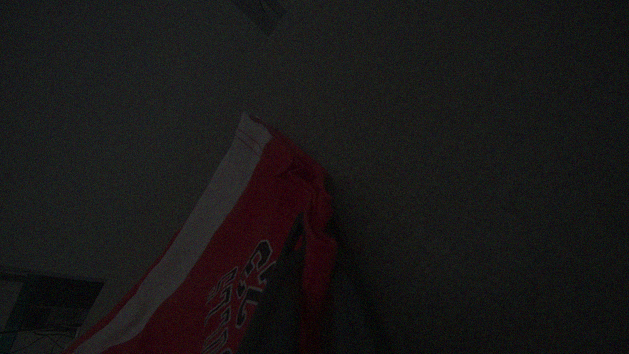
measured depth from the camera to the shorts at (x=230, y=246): 5.8 inches
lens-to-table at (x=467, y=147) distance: 3.6 inches
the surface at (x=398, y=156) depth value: 4.2 inches
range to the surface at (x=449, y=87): 4.1 inches
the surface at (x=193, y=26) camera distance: 20.6 inches
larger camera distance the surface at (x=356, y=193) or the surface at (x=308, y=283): the surface at (x=356, y=193)
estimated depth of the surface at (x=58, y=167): 22.2 inches
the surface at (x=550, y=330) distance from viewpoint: 2.3 inches
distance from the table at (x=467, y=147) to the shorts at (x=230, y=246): 5.2 inches
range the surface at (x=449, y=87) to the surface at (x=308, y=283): 3.8 inches
